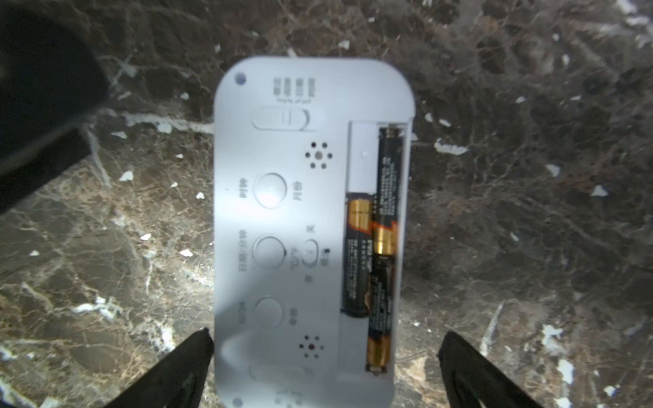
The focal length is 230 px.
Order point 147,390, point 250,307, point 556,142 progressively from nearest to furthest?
point 147,390, point 250,307, point 556,142

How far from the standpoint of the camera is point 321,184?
0.283 feet

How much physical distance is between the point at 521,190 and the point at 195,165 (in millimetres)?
188

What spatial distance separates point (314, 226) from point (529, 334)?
149 millimetres

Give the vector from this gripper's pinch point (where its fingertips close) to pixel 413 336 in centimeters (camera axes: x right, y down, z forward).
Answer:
(5.4, 2.1, 4.3)

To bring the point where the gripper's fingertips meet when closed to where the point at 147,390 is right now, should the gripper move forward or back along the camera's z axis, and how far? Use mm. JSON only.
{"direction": "back", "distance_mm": 33}

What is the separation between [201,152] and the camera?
5.26 inches

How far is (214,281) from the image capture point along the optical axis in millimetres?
90

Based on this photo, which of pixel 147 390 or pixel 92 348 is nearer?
pixel 147 390

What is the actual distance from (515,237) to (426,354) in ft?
0.27

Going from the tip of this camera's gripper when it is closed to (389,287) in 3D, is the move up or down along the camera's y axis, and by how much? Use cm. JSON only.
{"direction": "up", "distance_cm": 2.2}

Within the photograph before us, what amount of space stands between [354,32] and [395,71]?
2.41 inches

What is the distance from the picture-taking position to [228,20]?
0.13m

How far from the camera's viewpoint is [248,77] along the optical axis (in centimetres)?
8.3

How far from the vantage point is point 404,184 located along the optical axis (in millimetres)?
86

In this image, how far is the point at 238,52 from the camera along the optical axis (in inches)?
5.06

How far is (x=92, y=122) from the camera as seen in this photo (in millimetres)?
134

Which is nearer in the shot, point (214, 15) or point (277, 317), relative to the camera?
point (277, 317)

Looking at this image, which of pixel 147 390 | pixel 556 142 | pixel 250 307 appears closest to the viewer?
pixel 147 390

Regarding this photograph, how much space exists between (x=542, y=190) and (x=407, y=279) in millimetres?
89

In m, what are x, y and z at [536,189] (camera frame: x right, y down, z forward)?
(0.120, -0.011, 0.129)

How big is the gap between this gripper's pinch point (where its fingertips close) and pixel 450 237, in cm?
9.0

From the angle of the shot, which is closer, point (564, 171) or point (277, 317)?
point (277, 317)

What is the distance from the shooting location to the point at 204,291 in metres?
0.14

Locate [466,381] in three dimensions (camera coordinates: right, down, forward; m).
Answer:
(0.048, 0.054, 0.076)

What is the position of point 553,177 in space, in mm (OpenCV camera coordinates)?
(129, -17, 128)

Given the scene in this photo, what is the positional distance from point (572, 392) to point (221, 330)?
0.20 meters
